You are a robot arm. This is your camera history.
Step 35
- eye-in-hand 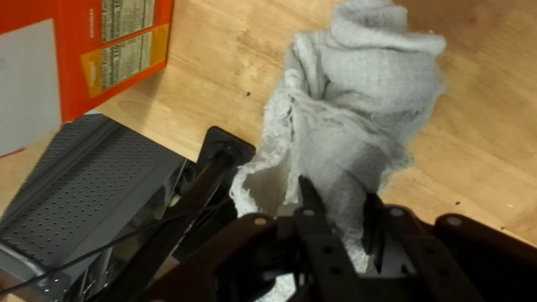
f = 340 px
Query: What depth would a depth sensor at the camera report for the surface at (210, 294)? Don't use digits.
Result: Three inches.
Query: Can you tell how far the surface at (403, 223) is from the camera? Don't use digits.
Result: Five inches.
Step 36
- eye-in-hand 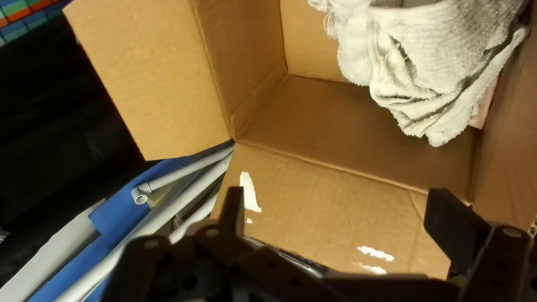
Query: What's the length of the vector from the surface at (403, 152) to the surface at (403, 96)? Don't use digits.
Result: Three inches.
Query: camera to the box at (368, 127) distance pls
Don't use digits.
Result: Seventeen inches.
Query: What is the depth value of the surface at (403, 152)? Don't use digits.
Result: Fifteen inches.
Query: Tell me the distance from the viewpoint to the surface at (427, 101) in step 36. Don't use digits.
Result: Thirteen inches.
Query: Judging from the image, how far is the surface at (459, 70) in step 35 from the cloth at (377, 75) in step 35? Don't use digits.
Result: Ten inches.
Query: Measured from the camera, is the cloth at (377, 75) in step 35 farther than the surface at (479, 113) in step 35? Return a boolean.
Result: False
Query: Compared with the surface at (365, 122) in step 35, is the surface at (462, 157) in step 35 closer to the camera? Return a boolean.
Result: False
